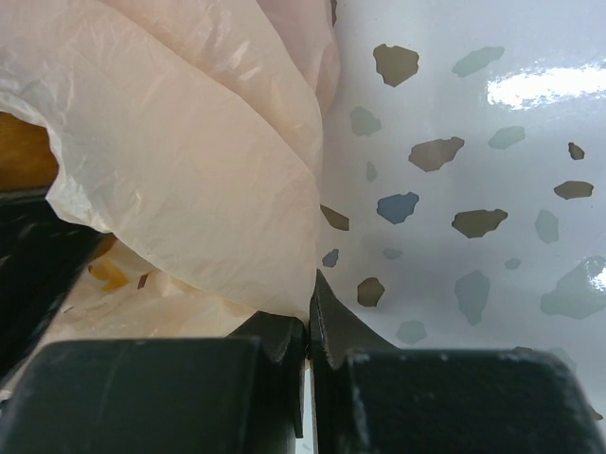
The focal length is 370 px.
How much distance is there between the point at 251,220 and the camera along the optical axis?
0.103 metres

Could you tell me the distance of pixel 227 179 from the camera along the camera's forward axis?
0.101 m

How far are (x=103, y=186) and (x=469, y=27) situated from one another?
0.128 metres

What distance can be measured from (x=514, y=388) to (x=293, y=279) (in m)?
0.079

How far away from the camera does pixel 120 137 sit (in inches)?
3.67

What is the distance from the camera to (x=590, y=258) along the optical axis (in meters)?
0.122

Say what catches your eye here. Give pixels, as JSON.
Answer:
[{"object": "film", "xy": [189, 179]}]

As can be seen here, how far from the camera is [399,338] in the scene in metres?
0.167

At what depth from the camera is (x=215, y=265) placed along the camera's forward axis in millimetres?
101

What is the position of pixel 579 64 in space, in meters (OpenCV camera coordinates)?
(0.083, -0.052, 0.114)

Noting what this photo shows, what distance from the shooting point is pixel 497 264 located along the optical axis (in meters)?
0.139

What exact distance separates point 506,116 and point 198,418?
136 mm

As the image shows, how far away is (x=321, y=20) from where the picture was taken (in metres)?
0.147

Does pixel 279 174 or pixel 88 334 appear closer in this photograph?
pixel 279 174

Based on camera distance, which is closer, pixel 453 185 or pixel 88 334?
pixel 453 185

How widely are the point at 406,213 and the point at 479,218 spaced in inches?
1.11

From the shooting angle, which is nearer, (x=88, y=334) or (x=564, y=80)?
(x=564, y=80)

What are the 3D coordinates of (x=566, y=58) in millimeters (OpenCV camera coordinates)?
(80, -55, 116)
